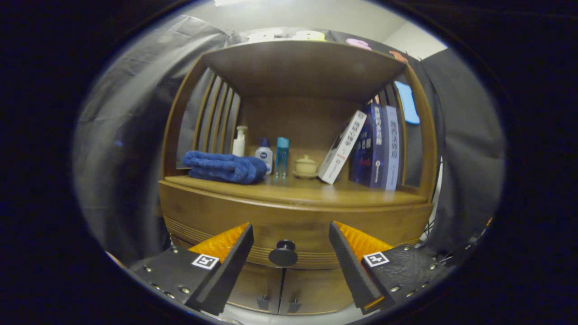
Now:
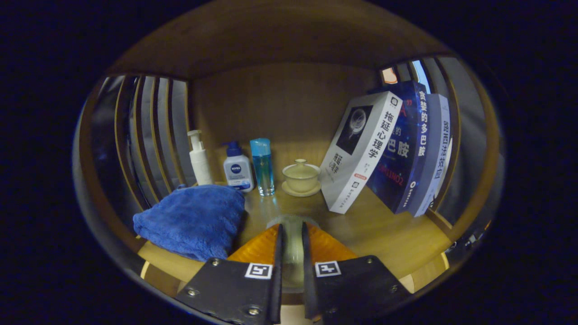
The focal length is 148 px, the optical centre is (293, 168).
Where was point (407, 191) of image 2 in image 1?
[374, 169]
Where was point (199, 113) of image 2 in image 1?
[244, 120]
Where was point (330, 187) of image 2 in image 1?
[323, 169]
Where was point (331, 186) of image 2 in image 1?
[324, 169]
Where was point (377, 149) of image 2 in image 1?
[350, 141]
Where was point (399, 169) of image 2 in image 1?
[368, 156]
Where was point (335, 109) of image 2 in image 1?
[333, 130]
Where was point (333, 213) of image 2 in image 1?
[324, 183]
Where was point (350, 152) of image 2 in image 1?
[336, 148]
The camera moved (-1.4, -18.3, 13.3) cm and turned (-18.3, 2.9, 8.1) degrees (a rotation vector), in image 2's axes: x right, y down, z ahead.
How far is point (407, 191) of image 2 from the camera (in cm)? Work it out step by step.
Same point in image 1: (374, 169)
Lens distortion: too large to triangulate
Estimated depth ~ 19.6 cm
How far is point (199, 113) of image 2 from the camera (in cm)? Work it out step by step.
Same point in image 1: (244, 120)
Lens distortion: too large to triangulate
Estimated depth ~ 32.3 cm
